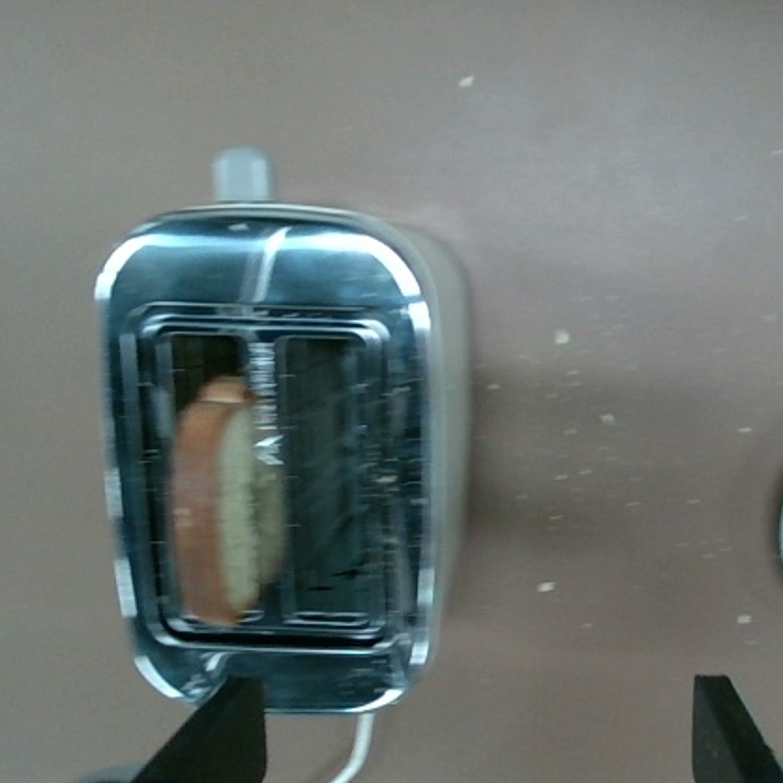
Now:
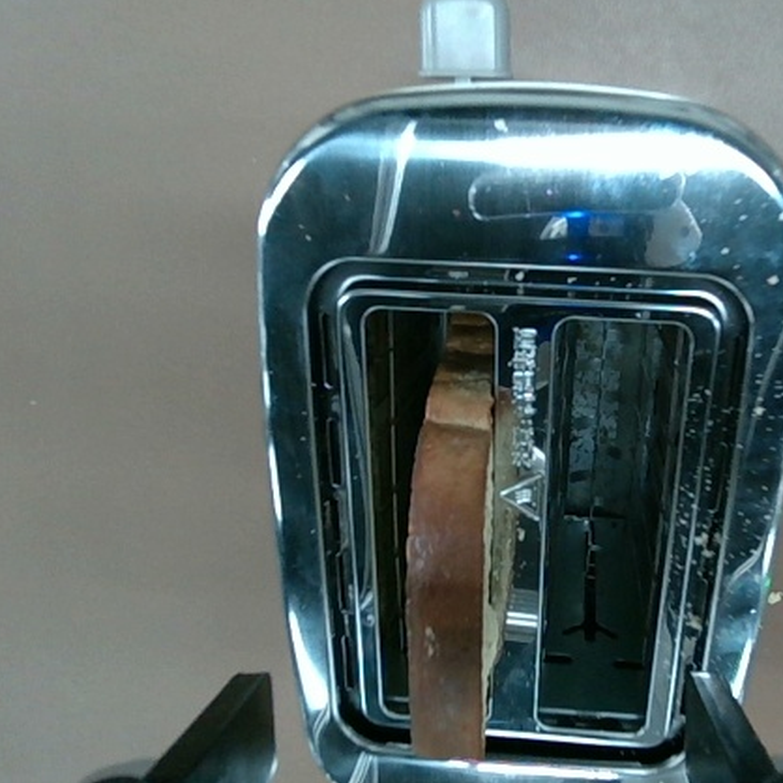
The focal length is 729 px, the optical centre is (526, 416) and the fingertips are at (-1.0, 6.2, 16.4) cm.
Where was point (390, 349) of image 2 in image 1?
[197, 366]
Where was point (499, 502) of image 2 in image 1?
[253, 455]
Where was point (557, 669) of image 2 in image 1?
[320, 593]
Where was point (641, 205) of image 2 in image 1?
[319, 270]
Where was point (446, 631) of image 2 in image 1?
[202, 525]
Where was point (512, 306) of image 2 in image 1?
[254, 331]
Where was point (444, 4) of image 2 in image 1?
[229, 160]
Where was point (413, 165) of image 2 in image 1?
[192, 249]
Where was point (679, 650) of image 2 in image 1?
[383, 560]
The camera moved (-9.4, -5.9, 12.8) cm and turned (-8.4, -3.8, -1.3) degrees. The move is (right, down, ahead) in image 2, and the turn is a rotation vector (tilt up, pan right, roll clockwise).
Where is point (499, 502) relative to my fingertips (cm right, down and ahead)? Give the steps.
Match in image 1: (253, 455)
Lens distortion: small
With the camera's turn undone = (253, 455) rotated by (8.4, 3.8, 1.3) degrees = (307, 343)
Disparity in x = 307 - 499 = -192 px
Pixels from centre = 307 - 526 = -219 px
Depth = (focal length × move right - pixels from centre × move ahead) / disparity = (729 × (-9.4) - (-219) × 12.8) / (-192) = (-6852.6 - (-2803.2)) / (-192) = -4049.4 / (-192) = 21.1 cm
Right of the camera = (x - centre x) × depth / focal length = (499 - 526) × 21.1 / 729 = -0.8 cm
Down from the camera = (y - centre y) × depth / focal length = (502 - 416) × 21.1 / 729 = 2.5 cm
Offset = (right, down, depth) - fingertips = (-0.8, 2.5, 21.1) - (-1.0, 6.2, 16.4) = (0.2, -3.7, 4.7) cm
Between the fingers? no
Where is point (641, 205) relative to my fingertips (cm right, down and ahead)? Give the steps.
Match in image 1: (319, 270)
Lens distortion: small
With the camera's turn undone = (319, 270) rotated by (8.4, 3.8, 1.3) degrees = (368, 154)
Disparity in x = 368 - 641 = -273 px
Pixels from centre = 368 - 526 = -158 px
Depth = (focal length × move right - pixels from centre × move ahead) / disparity = (729 × (-9.4) - (-158) × 12.8) / (-273) = (-6852.6 - (-2022.4)) / (-273) = -4830.2 / (-273) = 17.7 cm
Right of the camera = (x - centre x) × depth / focal length = (641 - 526) × 17.7 / 729 = 2.8 cm
Down from the camera = (y - centre y) × depth / focal length = (205 - 416) × 17.7 / 729 = -5.1 cm
Offset = (right, down, depth) - fingertips = (2.8, -5.1, 17.7) - (-1.0, 6.2, 16.4) = (3.8, -11.3, 1.3) cm
Between the fingers? no
